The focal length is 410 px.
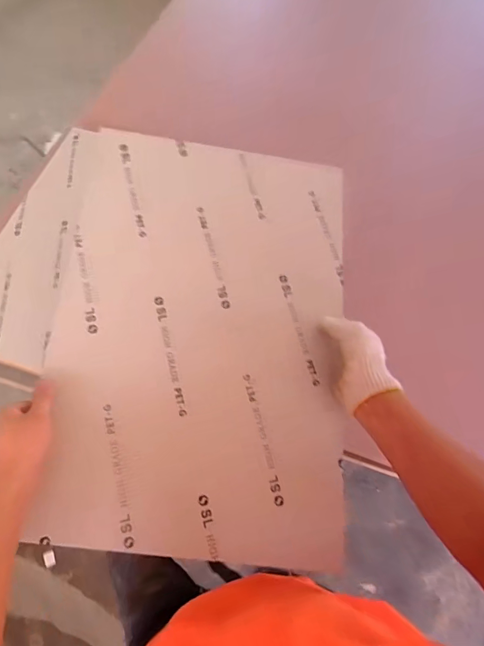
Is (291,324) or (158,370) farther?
(291,324)

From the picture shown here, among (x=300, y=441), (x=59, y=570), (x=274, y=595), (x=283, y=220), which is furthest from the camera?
(x=59, y=570)

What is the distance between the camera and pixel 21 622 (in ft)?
3.61

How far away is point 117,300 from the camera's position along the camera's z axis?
54.9 centimetres

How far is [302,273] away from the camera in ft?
2.04

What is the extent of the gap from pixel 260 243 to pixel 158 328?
0.21 m

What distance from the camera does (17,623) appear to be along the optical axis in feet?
3.59

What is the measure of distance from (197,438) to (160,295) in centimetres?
20.3

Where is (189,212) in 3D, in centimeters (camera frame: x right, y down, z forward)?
(-8.2, -16.4, 62.5)

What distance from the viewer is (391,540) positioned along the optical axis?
1.45 meters

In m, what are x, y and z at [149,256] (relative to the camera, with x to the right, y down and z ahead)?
(-0.135, -0.095, 0.586)

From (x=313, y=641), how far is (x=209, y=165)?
0.62m

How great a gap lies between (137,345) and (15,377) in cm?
38.6

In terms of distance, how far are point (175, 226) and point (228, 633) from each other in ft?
1.68

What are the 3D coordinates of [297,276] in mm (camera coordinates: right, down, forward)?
(79, -67, 617)

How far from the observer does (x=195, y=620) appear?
0.42 metres

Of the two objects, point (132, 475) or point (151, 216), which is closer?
point (132, 475)

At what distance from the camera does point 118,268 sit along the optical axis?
1.870ft

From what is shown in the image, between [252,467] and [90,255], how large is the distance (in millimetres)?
364

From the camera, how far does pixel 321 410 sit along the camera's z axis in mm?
538

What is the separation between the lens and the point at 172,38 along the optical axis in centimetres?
128.9

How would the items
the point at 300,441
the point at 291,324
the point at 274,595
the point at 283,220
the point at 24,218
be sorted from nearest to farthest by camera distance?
the point at 274,595 → the point at 300,441 → the point at 291,324 → the point at 283,220 → the point at 24,218

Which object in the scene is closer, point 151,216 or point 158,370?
point 158,370
